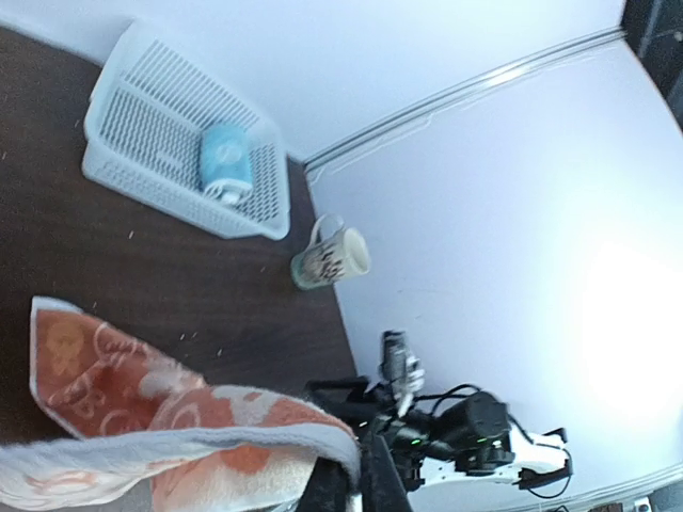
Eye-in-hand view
Between the surface at 582,346 and the surface at 453,380, the lens is nearest to the surface at 582,346.
From the lens, the surface at 238,363 is about 20.0 inches away.
From the viewpoint of this photo, the surface at 568,224 is 26.7 inches away.
The surface at 372,272 lies at roughly 34.8 inches from the camera.
The range from the camera to the surface at 514,44 is 26.1 inches.
The surface at 229,18 has a depth from the camera of 18.1 inches.
